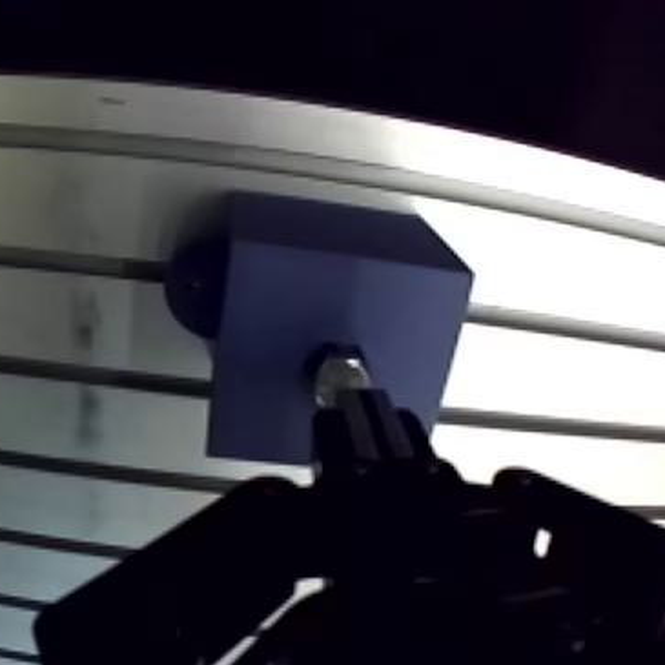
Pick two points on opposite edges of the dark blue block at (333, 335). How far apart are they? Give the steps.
Real span ~ 7.3 cm
Edge pixels: (222, 324), (454, 347)
Span in the image = sqrt((454 - 222)**2 + (347 - 324)**2) = 233 px
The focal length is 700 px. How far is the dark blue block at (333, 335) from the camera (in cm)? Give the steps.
Distance = focal length * real span / span in the image = 700 * 7.3 / 233 = 21.9 cm
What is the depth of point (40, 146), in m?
0.260
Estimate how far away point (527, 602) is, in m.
0.087
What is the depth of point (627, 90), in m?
0.241
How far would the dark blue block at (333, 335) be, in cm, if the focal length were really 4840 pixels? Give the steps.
Distance = focal length * real span / span in the image = 4840 * 7.3 / 233 = 151.6 cm
